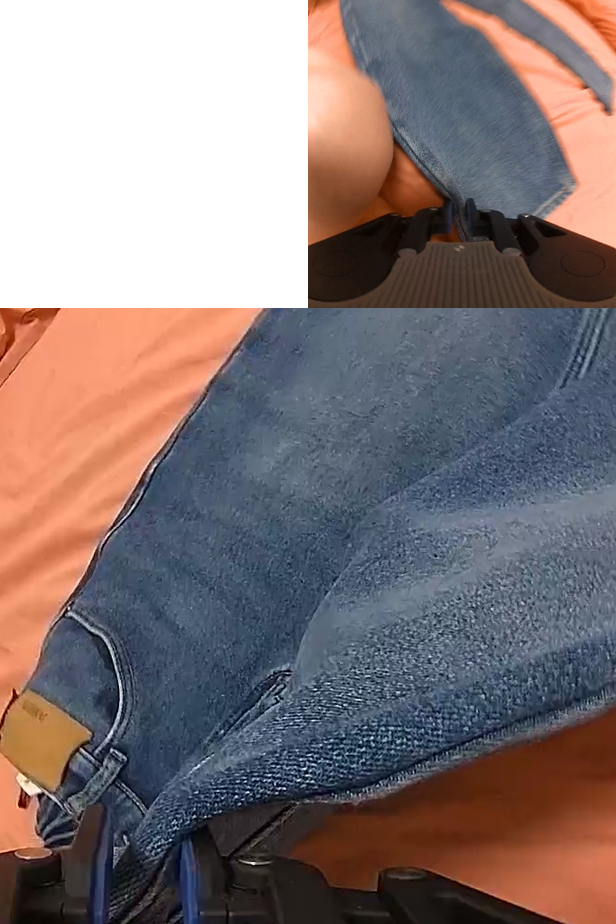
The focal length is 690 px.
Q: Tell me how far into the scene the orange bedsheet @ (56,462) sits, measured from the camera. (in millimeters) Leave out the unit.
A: 563
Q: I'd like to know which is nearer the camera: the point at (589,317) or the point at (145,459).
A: point at (589,317)
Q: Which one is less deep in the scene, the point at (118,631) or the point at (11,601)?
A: point at (118,631)
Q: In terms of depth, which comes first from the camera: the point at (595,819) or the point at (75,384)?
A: point at (595,819)
